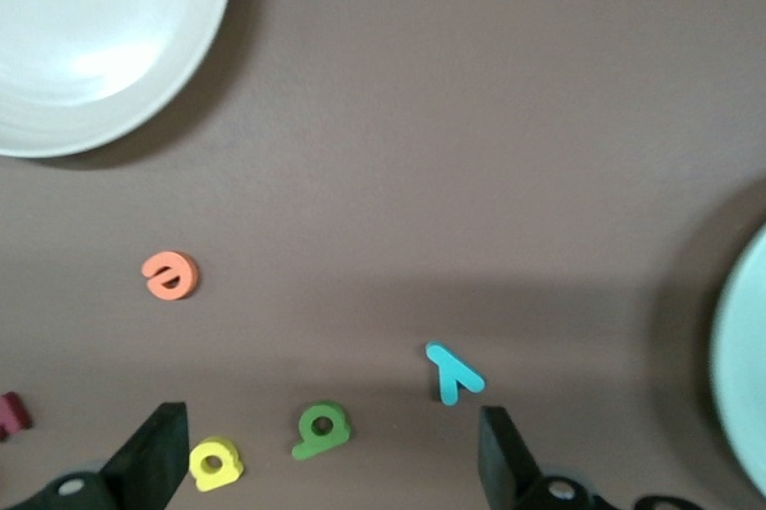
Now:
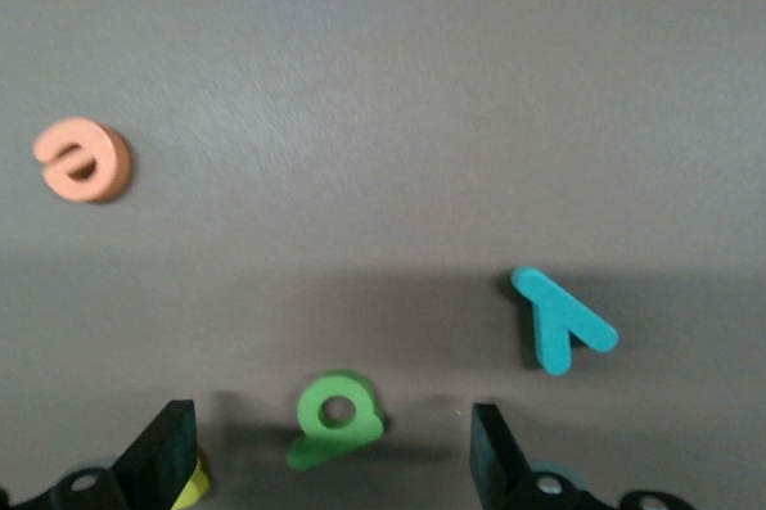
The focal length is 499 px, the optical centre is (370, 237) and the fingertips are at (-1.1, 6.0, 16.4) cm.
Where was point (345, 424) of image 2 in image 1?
[327, 433]
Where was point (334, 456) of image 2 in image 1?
[321, 451]
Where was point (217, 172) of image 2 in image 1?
[252, 279]
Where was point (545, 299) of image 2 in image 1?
[443, 362]
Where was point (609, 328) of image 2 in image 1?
[479, 378]
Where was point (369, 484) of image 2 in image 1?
[343, 468]
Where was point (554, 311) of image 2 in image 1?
[448, 369]
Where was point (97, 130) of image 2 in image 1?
[180, 258]
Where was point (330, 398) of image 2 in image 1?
[318, 418]
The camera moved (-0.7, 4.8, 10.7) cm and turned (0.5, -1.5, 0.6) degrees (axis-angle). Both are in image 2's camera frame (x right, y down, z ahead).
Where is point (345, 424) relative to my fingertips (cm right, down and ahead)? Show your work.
In image 1: (327, 433)
Lens distortion: small, but the point shifts too little to triangulate reliably
Depth ≈ 15.6 cm
Right of the camera = (x - centre x) × depth / focal length = (345 - 370) × 15.6 / 499 = -0.8 cm
Down from the camera = (y - centre y) × depth / focal length = (424 - 237) × 15.6 / 499 = 5.8 cm
Offset = (right, down, depth) - fingertips = (-0.8, 5.8, 15.6) - (-1.1, 6.0, 16.4) = (0.3, -0.2, -0.8) cm
Would the fingertips close on that exact spot? yes
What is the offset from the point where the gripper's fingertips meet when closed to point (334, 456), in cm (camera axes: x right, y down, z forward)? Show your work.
In image 1: (321, 451)
Lens distortion: small
Corrected for the turn = (321, 451) rotated by (-0.5, 1.5, -0.6) degrees = (336, 456)
Parallax in x = 336 - 334 = 2 px, too small to triangulate
Depth ≈ 15.5 cm
Right of the camera = (x - centre x) × depth / focal length = (334 - 370) × 15.5 / 499 = -1.1 cm
Down from the camera = (y - centre y) × depth / focal length = (456 - 237) × 15.5 / 499 = 6.8 cm
Offset = (right, down, depth) - fingertips = (-1.1, 6.8, 15.5) - (-1.1, 6.0, 16.4) = (0.0, 0.8, -0.9) cm
Would the fingertips close on that exact spot? yes
